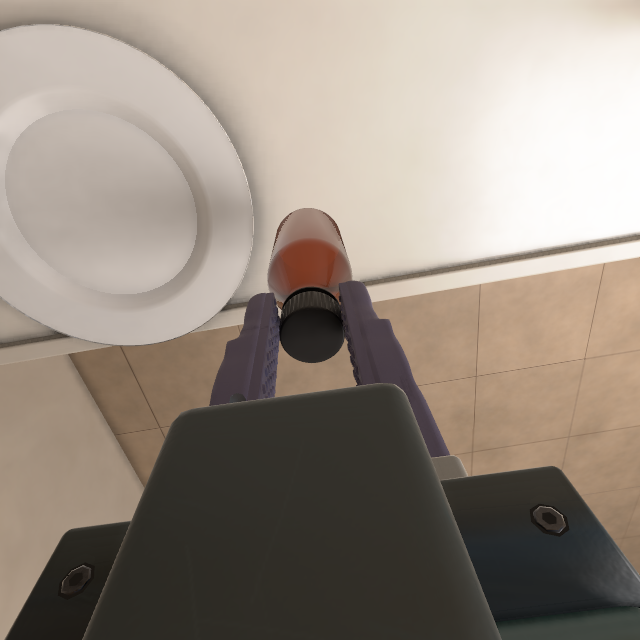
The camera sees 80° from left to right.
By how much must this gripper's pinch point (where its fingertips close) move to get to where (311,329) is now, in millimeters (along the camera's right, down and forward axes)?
(1, 11, -10)

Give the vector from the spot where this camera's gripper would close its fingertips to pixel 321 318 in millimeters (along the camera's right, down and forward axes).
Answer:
(6, 6, -12)

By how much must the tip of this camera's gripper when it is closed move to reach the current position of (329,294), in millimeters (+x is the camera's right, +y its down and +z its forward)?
(9, -5, 4)

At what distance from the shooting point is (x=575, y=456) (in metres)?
1.86

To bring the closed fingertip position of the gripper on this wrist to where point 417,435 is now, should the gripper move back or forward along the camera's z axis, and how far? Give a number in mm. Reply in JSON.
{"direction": "back", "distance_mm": 126}

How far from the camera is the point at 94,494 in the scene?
145.1cm

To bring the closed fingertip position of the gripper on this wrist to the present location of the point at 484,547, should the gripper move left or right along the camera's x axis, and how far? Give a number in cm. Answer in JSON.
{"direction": "right", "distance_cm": 2.7}

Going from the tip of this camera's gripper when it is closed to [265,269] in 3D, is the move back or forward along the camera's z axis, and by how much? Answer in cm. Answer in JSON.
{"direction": "forward", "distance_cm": 20.6}

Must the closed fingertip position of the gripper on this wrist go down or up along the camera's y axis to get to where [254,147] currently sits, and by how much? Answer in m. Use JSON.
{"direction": "up", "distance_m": 0.138}

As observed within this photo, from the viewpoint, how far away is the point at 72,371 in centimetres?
144.3

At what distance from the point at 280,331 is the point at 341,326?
1.00 inches

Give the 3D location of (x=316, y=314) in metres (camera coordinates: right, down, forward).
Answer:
(-0.001, -0.002, 0.156)

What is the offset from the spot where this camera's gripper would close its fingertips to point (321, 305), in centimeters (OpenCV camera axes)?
(0.6, 0.1, -1.2)

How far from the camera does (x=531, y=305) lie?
1.45 m

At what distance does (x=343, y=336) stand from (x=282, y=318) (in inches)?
1.05

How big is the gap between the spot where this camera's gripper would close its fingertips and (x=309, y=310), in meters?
0.01

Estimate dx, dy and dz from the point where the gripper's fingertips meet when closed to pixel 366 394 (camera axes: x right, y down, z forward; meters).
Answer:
(0.011, 0.016, -0.120)

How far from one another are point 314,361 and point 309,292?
0.098 ft

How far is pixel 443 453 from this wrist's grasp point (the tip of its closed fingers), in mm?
101

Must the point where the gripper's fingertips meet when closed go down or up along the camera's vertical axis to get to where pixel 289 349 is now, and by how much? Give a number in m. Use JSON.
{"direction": "down", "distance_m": 0.019}
